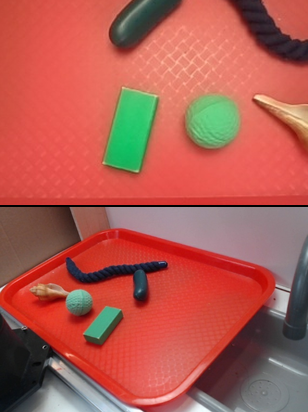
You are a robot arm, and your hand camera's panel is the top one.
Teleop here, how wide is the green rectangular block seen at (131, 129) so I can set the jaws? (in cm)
Roughly 2.9 centimeters
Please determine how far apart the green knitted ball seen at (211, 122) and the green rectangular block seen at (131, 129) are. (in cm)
Roughly 6.5 centimeters
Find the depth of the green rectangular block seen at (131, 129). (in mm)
Roughly 277 millimeters
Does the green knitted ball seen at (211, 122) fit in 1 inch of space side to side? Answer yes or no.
No
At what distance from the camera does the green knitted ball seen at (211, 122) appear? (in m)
Roughly 0.254 meters
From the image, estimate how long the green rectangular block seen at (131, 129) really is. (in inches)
Roughly 2.4 inches
